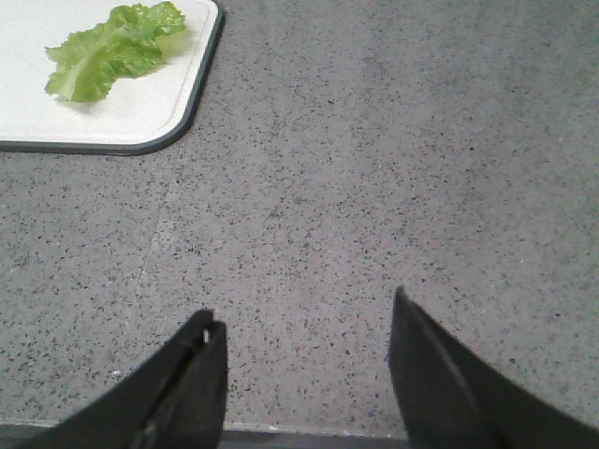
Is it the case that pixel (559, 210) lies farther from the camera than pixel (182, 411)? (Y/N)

Y

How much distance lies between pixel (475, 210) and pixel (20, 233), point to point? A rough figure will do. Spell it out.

three hundred twenty-five millimetres

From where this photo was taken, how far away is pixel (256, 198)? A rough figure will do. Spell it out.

three hundred forty-three millimetres

